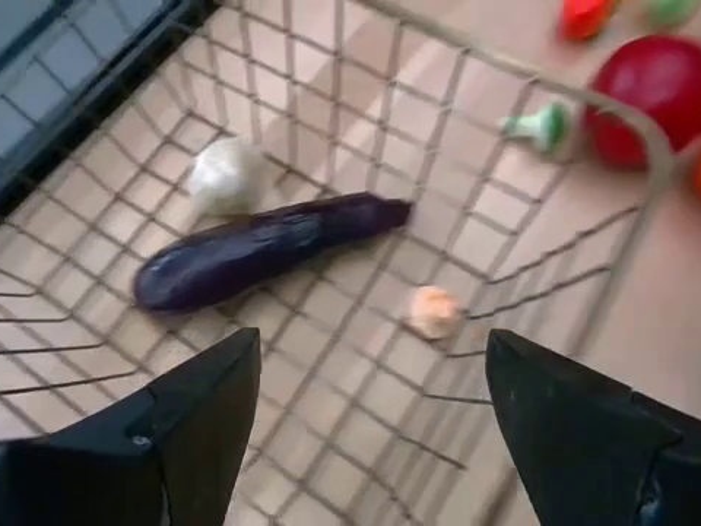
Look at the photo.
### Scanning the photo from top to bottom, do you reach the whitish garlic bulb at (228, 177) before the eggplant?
yes

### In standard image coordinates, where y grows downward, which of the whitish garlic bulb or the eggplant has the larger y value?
the eggplant

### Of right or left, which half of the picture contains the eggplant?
left

